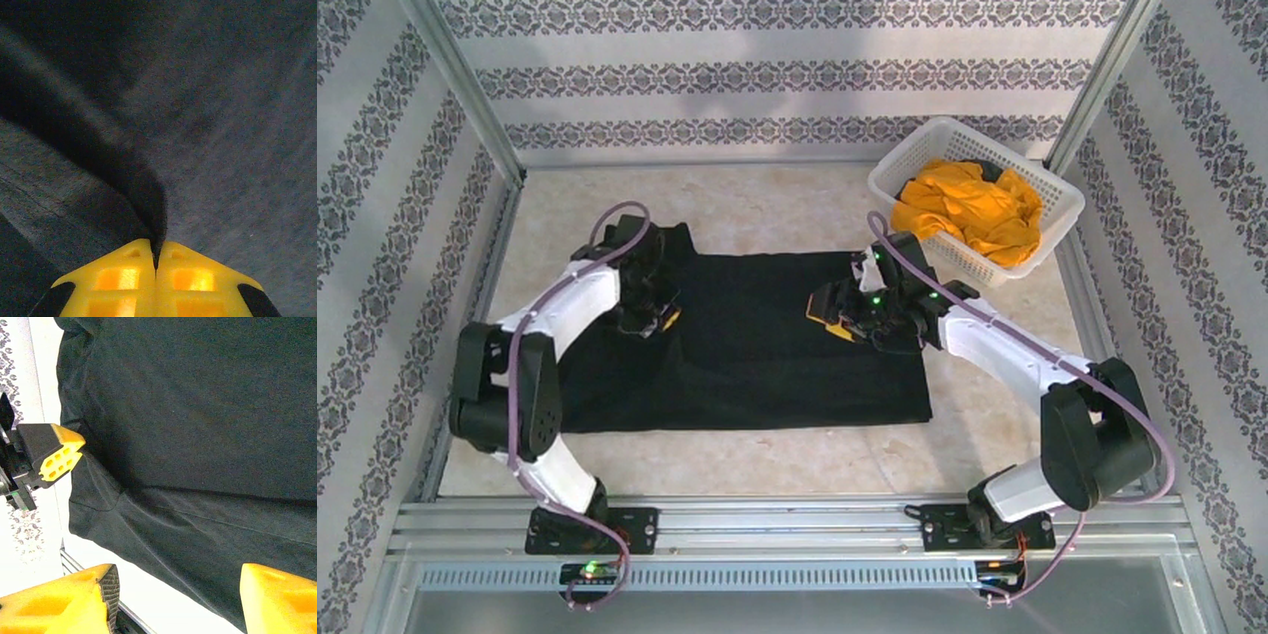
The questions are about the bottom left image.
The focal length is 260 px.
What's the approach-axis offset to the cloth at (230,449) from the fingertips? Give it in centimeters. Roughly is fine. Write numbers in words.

fourteen centimetres

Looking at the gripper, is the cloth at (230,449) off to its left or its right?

right

